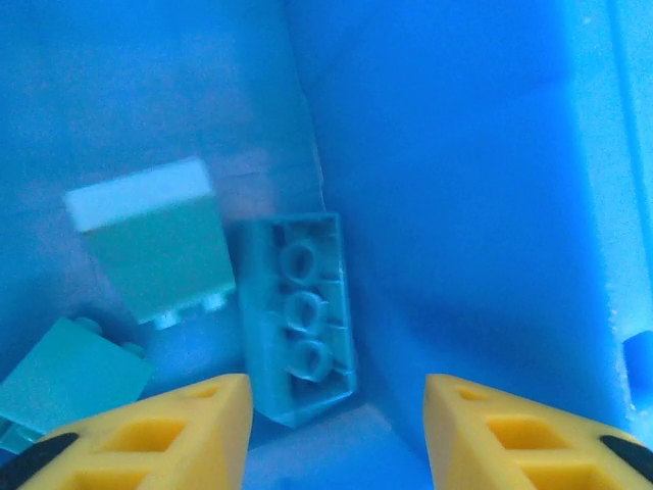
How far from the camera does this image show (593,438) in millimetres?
61

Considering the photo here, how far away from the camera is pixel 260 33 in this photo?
0.493 ft

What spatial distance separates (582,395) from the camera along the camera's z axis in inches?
2.64

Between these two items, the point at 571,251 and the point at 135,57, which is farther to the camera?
the point at 135,57

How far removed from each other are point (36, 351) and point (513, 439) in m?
0.12

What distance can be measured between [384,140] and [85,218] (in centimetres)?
7.6

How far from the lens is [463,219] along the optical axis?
8.5cm

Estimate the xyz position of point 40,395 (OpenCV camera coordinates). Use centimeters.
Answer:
(-7.6, 3.9, 10.4)

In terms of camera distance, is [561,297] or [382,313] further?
[382,313]

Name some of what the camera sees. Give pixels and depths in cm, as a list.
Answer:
- tray wall [459,204]: 8.5 cm
- upside-down light blue brick [299,316]: 13.2 cm

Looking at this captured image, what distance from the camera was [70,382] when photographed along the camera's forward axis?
109 mm

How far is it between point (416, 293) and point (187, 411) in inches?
2.52

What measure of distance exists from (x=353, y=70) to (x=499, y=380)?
0.09 m

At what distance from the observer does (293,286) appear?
134 millimetres

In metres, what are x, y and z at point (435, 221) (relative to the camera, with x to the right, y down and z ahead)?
(0.024, -0.006, 0.094)

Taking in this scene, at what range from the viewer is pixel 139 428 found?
7.0 centimetres

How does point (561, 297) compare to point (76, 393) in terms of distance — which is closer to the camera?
point (561, 297)

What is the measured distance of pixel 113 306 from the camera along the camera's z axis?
13.4 centimetres
